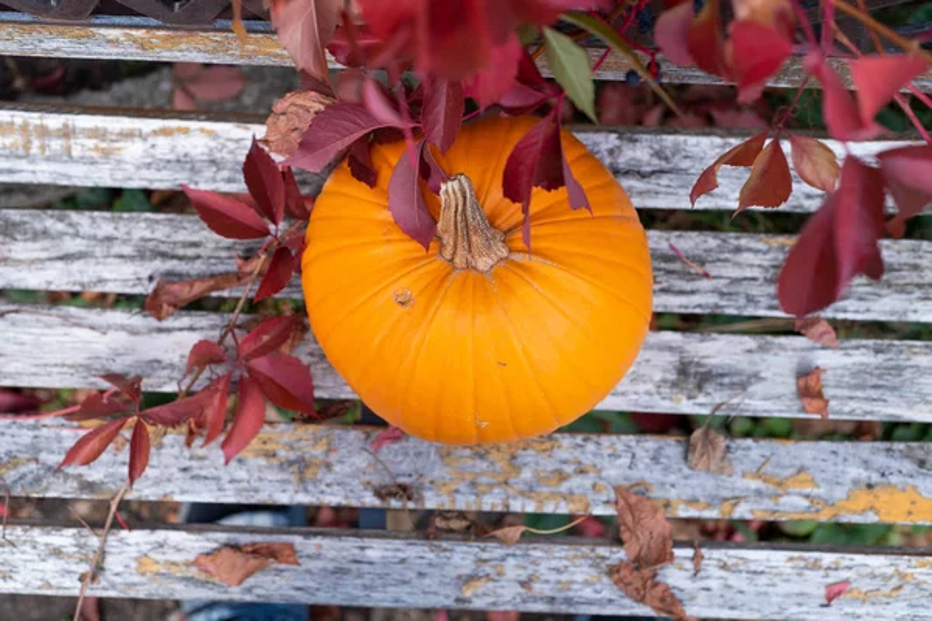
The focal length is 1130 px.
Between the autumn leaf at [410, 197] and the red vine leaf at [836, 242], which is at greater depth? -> autumn leaf
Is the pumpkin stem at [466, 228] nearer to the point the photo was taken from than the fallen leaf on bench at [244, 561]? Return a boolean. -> true
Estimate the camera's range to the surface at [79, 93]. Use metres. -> 1.027
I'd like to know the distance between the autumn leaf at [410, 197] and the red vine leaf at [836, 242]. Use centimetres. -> 26.0
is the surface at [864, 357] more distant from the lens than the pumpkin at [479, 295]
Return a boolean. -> true
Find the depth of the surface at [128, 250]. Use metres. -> 0.883
